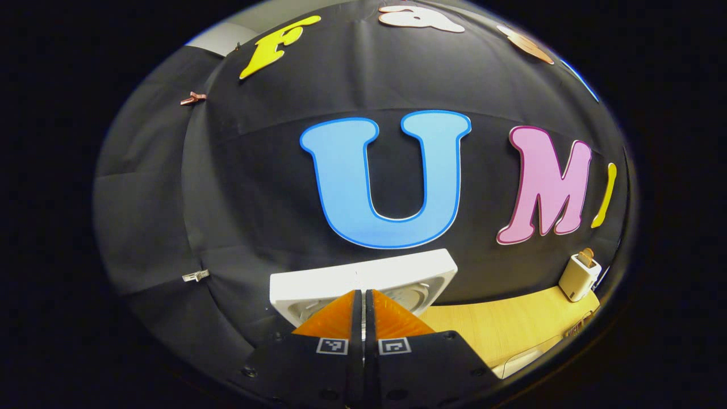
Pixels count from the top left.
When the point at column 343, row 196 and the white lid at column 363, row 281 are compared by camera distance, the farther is the point at column 343, row 196.
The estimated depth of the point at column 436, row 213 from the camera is 35 cm.
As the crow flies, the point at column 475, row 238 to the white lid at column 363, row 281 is 32 cm.
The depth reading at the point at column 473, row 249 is 36 cm.
